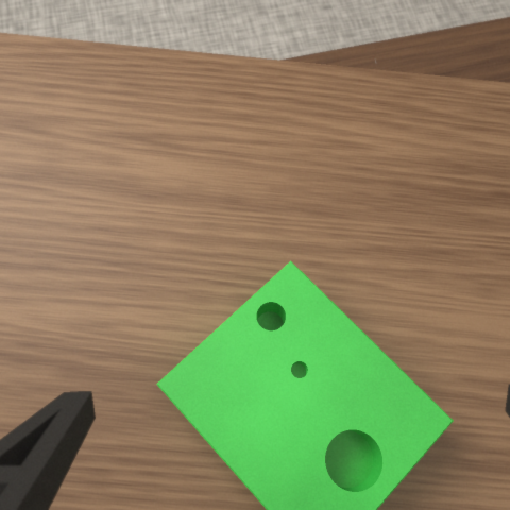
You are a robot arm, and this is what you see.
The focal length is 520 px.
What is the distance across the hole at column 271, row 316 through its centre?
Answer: 12 mm
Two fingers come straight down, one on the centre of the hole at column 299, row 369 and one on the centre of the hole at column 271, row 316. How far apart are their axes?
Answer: 23 mm
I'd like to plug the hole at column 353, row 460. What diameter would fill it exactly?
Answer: 21 mm
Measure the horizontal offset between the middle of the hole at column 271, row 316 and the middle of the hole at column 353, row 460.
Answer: 61 mm
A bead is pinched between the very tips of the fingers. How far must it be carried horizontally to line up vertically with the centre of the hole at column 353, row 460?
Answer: 32 mm
